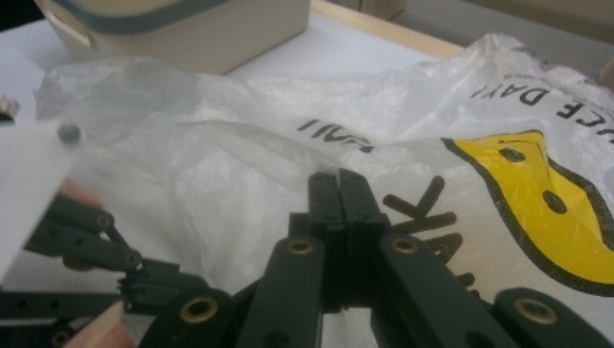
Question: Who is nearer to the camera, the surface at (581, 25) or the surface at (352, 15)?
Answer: The surface at (352, 15).

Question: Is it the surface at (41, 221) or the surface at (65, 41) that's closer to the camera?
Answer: The surface at (41, 221).

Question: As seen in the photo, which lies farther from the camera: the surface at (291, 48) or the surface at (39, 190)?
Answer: The surface at (291, 48).

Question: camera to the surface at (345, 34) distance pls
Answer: About 0.416 metres.

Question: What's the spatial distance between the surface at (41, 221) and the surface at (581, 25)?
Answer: About 1.697 metres.

